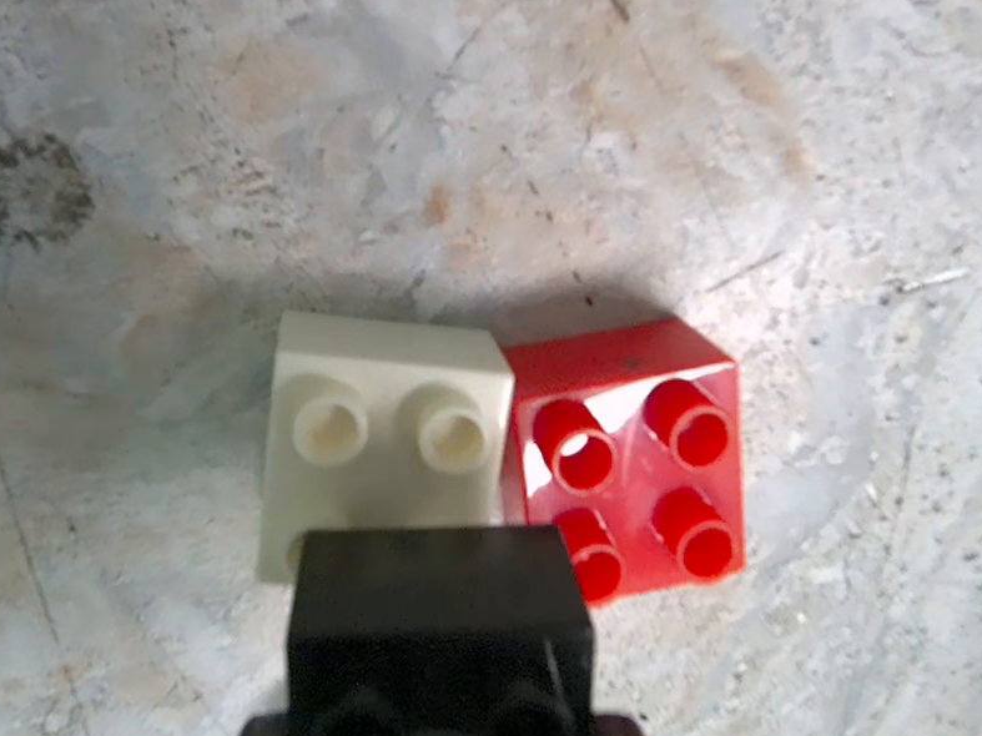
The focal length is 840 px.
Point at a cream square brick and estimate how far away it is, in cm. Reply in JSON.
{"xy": [377, 422], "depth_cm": 11.0}
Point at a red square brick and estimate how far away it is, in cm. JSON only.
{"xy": [630, 463], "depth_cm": 11.7}
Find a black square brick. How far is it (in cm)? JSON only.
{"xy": [436, 658], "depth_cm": 8.4}
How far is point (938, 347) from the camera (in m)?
0.138
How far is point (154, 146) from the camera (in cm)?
11.9
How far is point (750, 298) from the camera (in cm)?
13.3
